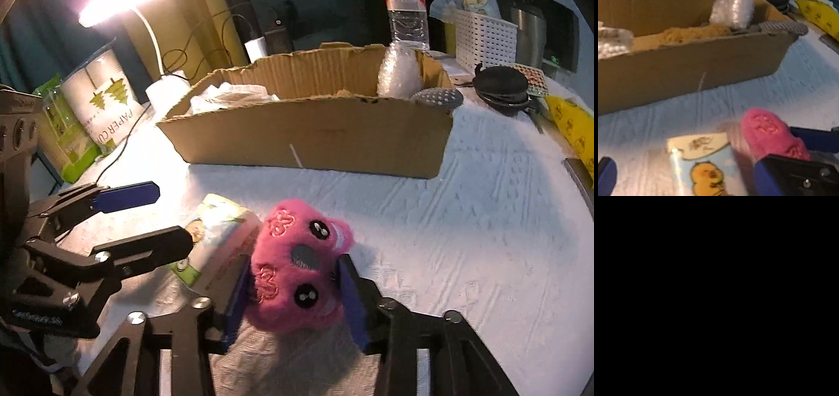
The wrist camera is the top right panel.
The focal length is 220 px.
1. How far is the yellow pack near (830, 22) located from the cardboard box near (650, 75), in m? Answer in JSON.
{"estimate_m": 0.385}
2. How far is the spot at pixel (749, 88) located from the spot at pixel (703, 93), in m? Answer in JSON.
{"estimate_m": 0.053}
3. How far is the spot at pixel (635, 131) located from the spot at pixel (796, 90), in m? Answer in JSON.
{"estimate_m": 0.190}
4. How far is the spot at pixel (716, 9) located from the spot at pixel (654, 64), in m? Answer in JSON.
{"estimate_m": 0.157}
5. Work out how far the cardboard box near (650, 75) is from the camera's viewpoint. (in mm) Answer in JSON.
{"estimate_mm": 157}
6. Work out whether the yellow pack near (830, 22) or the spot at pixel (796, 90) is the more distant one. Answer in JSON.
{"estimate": "yellow pack near (830, 22)"}
